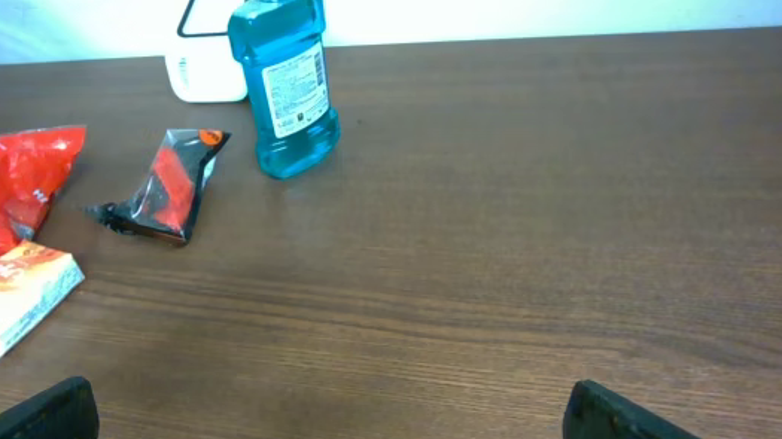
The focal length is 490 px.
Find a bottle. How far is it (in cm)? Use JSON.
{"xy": [277, 23], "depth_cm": 33.0}
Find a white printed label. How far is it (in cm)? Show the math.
Position in the image: (294, 79)
Opposite edges: (291, 58), (306, 125)
Apparent size = √((306 − 291)² + (125 − 58)²) = 69 px
Physical size ≈ 5.4 cm
Distance = focal length × physical size ÷ apparent size = 490 × 5.4 ÷ 69 = 38.3 cm
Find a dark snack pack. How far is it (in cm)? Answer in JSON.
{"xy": [158, 213], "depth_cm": 35.4}
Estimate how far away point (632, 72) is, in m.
0.467
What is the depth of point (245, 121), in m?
0.490
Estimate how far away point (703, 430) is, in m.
0.217
